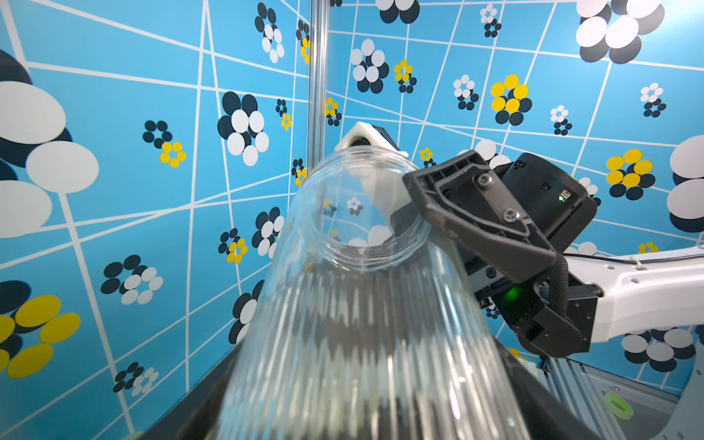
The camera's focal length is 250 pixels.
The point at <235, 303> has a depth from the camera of 0.569 m.
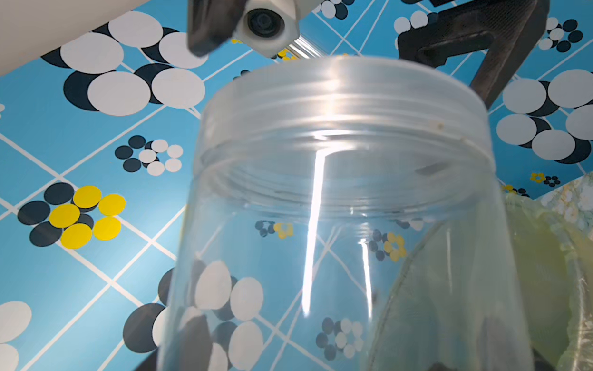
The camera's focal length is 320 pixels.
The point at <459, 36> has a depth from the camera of 0.125 m.
